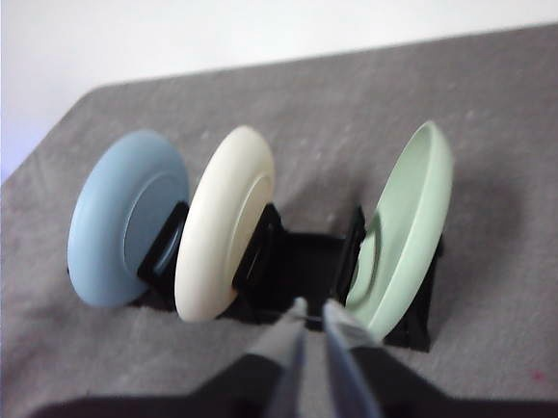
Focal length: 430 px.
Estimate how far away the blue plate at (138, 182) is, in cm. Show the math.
Physical size ≈ 18.2 cm
Opposite edges: (84, 302), (161, 138)
Apparent size = √((161 − 84)² + (302 − 138)²) = 181 px
Distance = focal length × physical size ÷ apparent size = 430 × 18.2 ÷ 181 = 43.2 cm
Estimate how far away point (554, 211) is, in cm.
43.9
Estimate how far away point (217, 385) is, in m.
0.083
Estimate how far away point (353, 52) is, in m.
0.744
